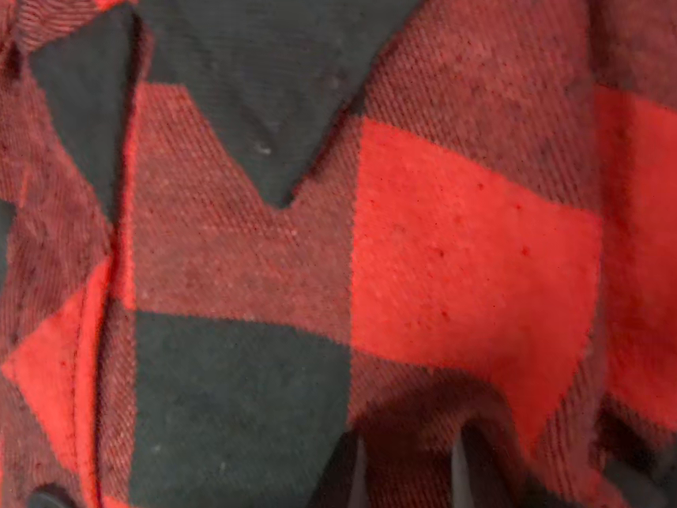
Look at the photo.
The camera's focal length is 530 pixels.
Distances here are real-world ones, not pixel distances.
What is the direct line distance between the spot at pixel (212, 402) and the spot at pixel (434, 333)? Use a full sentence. The spot at pixel (434, 333) lies at a distance from the spot at pixel (212, 402) of about 4.5 cm.
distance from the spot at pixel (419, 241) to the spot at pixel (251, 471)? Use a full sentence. In the real scene, the spot at pixel (419, 241) and the spot at pixel (251, 471) are separated by 5.3 cm, point to point.
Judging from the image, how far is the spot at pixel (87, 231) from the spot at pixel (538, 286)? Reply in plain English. Straight-line distance, the spot at pixel (87, 231) to the spot at pixel (538, 286): 8.5 cm.
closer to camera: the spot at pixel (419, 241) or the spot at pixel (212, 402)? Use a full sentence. For the spot at pixel (419, 241) versus the spot at pixel (212, 402), closer to the camera is the spot at pixel (419, 241).
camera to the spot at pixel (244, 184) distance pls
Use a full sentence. The z-distance from the camera to the spot at pixel (244, 184) is 9.4 cm.
